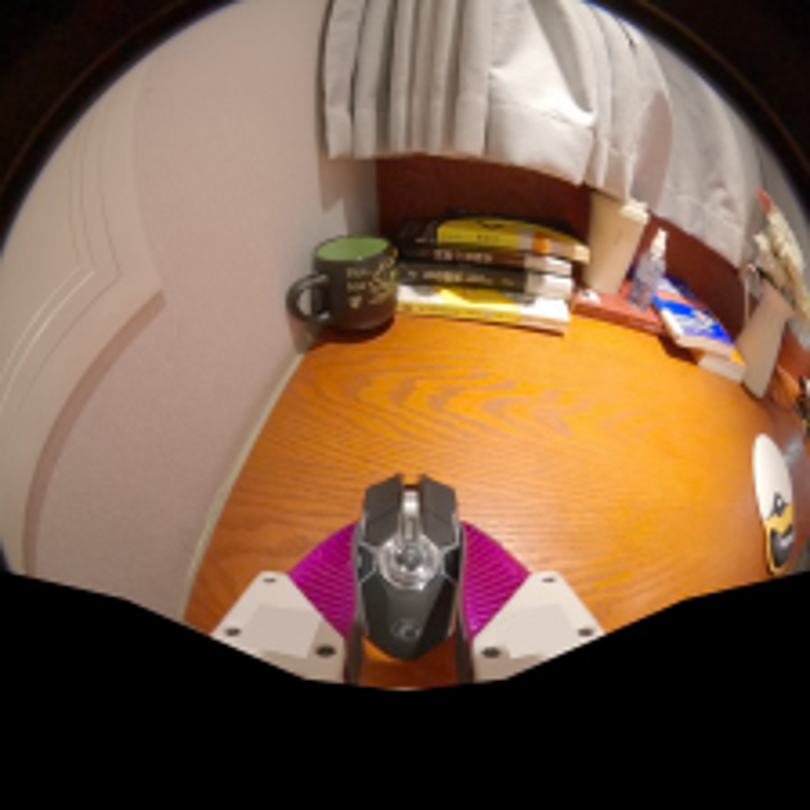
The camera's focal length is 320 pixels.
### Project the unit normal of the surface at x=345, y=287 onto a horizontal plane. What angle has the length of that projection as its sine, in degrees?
83

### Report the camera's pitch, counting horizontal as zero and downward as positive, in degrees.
49

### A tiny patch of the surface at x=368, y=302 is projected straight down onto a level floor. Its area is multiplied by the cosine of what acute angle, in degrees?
89

